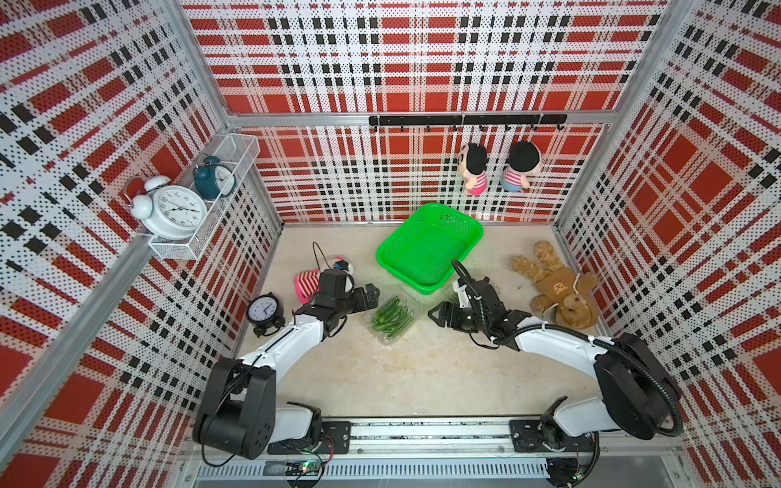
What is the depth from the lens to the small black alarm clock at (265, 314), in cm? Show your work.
Real size ≈ 11.3 cm
Opposite edges: (247, 320), (283, 309)
Size in pixels = √((283 − 247)² + (320 − 309)²) = 38 px
Focal length ≈ 300 px
Distance = focal length × real size ÷ size in pixels = 300 × 11.3 ÷ 38 = 89.2 cm
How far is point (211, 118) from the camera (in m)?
0.874
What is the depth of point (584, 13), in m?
0.732
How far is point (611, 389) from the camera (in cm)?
44.4
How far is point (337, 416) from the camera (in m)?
0.788
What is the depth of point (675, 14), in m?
0.712
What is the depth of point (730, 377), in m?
0.622
